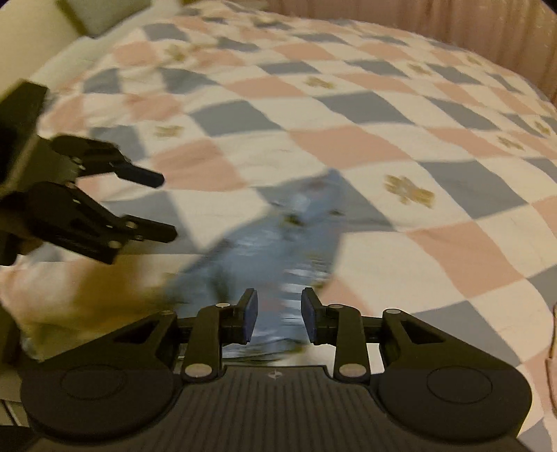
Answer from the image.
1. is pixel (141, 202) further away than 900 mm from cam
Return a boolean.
False
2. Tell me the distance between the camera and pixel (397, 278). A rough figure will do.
Pixel (397, 278) sits about 292 mm away.
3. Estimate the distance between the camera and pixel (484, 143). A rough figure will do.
387 mm.
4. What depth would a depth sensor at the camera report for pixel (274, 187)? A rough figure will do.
The depth is 398 mm.
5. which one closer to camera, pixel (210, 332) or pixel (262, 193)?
Pixel (210, 332), it seems.
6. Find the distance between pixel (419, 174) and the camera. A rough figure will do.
It's roughly 363 mm from the lens.
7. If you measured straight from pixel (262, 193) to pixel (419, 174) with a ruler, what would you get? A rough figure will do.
That's roughly 253 mm.
